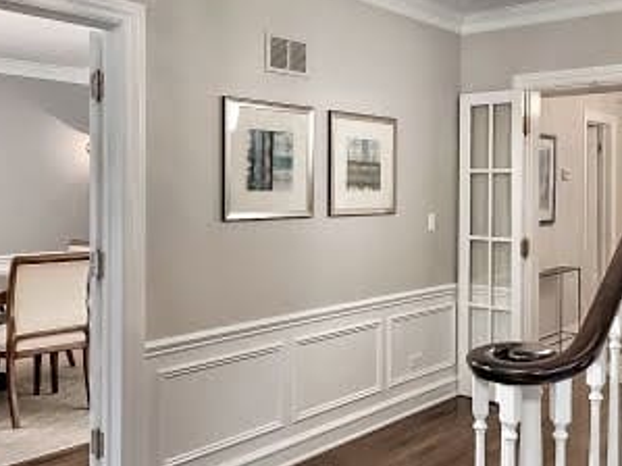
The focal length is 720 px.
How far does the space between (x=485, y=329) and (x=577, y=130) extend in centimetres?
250

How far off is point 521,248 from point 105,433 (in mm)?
2693

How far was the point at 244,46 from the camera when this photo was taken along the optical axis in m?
3.50

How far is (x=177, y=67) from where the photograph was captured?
324cm

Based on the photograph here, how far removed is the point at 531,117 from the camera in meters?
4.45

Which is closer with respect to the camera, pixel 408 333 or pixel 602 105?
pixel 408 333

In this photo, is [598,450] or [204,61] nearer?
[598,450]

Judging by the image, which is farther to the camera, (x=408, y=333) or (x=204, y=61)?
(x=408, y=333)

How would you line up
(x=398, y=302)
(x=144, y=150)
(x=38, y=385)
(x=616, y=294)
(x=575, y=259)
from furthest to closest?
(x=575, y=259) → (x=38, y=385) → (x=398, y=302) → (x=144, y=150) → (x=616, y=294)

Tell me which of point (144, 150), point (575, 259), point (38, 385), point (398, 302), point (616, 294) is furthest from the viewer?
point (575, 259)

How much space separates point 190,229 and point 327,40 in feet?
4.37

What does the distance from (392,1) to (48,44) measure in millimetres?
3364

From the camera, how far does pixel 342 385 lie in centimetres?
408

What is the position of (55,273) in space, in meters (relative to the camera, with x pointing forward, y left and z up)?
(4.64, 1.50, -0.24)

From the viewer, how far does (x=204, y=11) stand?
3334 millimetres

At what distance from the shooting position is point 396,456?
3814mm

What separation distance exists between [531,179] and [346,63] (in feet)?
4.75

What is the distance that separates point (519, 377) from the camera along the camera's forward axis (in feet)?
4.55

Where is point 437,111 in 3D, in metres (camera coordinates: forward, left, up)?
(4.65, -0.85, 0.79)

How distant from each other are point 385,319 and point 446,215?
2.91 feet

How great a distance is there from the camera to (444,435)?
4.09m

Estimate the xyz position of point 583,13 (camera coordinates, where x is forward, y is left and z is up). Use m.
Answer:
(4.13, -1.63, 1.31)

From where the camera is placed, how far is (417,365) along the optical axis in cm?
458
